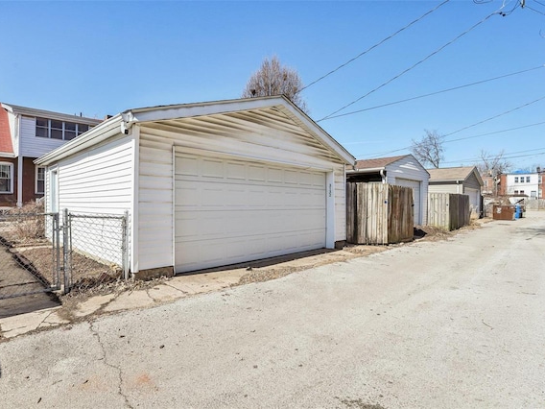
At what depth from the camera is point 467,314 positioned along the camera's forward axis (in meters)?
4.25

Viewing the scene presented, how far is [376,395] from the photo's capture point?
242 centimetres

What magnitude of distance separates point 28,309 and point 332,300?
13.5 feet

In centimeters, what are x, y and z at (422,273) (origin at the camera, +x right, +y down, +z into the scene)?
(311, 142, 667)

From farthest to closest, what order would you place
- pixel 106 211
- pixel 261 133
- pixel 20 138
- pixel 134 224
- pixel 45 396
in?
pixel 20 138 → pixel 261 133 → pixel 106 211 → pixel 134 224 → pixel 45 396

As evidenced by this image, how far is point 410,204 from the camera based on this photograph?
1188 centimetres

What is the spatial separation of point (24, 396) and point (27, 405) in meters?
0.15

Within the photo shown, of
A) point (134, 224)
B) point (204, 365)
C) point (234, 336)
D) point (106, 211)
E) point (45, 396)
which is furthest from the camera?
point (106, 211)

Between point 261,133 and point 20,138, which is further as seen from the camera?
point 20,138

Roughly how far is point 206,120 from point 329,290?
12.6 feet

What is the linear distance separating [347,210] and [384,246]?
1.60 metres

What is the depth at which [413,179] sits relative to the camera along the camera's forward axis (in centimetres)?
1591

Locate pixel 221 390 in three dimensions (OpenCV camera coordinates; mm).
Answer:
(-399, 1437, 2434)

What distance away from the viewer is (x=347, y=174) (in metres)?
15.0

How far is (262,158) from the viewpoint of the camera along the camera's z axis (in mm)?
7156

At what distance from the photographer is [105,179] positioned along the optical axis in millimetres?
6102

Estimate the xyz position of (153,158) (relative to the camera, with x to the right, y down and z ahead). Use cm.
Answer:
(-203, -78, 529)

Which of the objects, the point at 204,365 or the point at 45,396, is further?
the point at 204,365

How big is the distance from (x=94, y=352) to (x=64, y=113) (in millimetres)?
18997

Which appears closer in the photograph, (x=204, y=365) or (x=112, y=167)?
(x=204, y=365)

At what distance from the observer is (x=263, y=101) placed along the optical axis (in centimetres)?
690

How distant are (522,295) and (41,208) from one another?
1381 cm

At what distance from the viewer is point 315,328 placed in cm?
367
